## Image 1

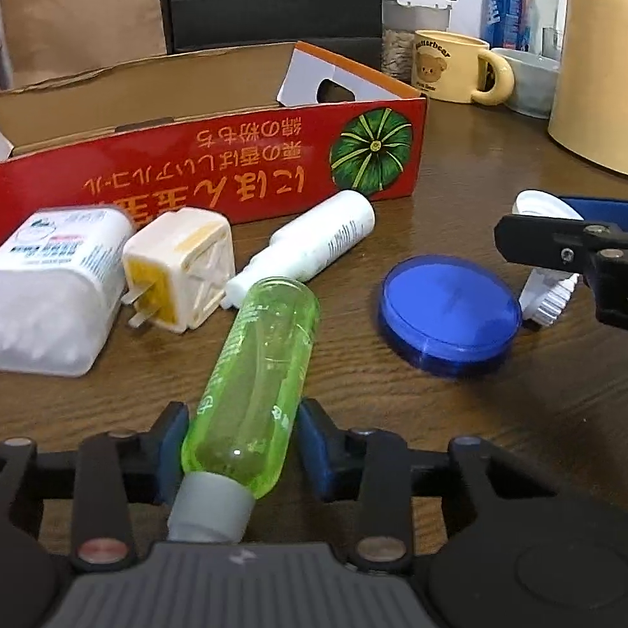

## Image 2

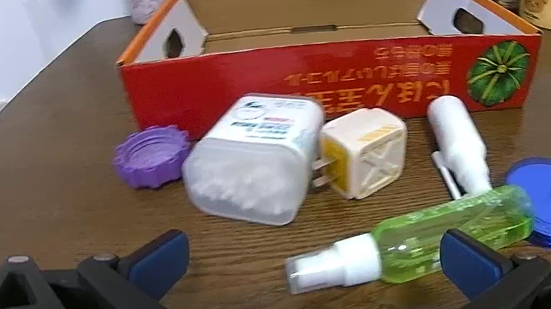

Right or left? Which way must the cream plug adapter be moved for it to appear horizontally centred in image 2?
left
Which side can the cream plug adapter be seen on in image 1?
left
